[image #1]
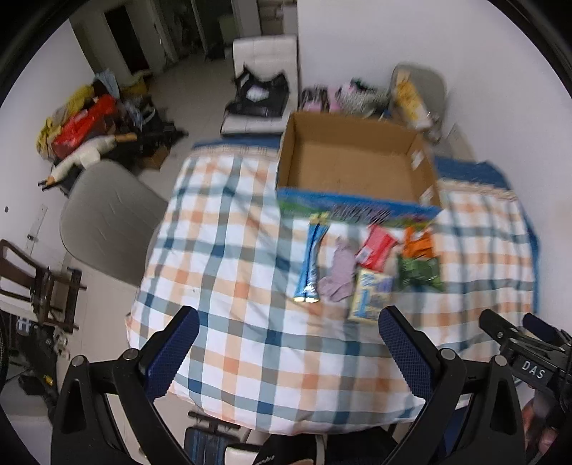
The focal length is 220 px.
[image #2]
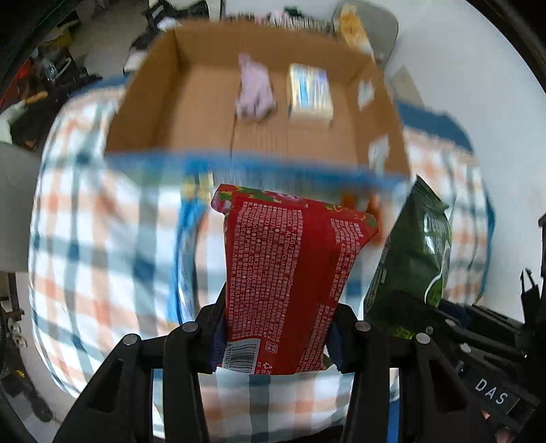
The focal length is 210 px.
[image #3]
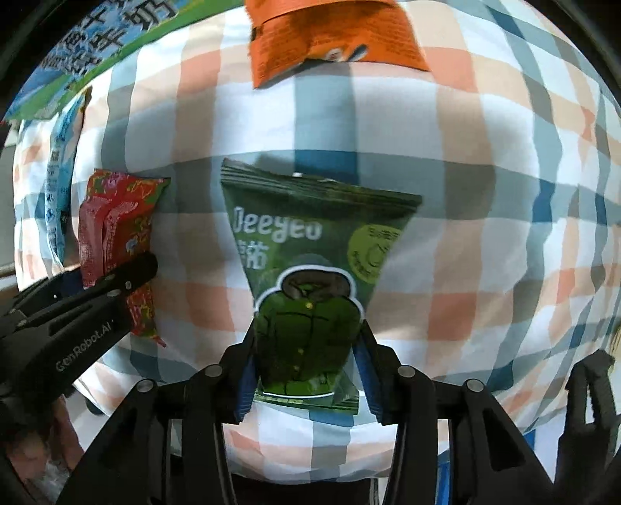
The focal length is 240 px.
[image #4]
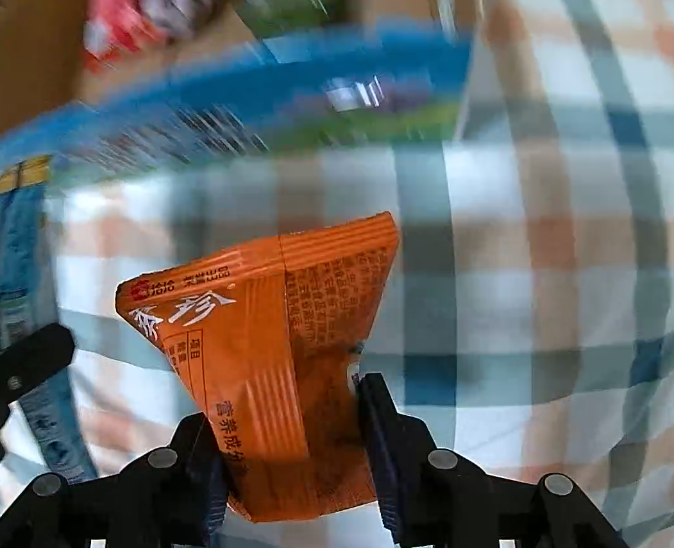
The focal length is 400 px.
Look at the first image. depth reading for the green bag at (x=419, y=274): 368 millimetres
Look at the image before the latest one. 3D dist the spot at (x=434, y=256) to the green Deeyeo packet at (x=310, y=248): 83 millimetres
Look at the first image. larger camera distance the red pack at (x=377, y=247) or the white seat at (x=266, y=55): The white seat
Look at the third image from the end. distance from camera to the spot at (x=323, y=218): 84 millimetres
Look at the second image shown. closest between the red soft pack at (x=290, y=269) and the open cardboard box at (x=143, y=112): The red soft pack
